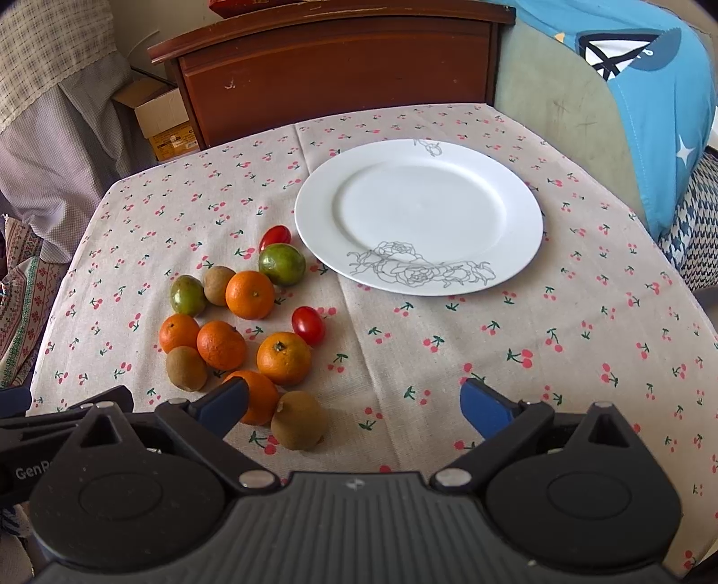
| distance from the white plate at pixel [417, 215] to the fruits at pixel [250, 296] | 14.5 cm |
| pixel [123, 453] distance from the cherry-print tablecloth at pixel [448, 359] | 16.9 cm |
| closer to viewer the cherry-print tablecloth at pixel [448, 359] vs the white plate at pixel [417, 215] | the cherry-print tablecloth |
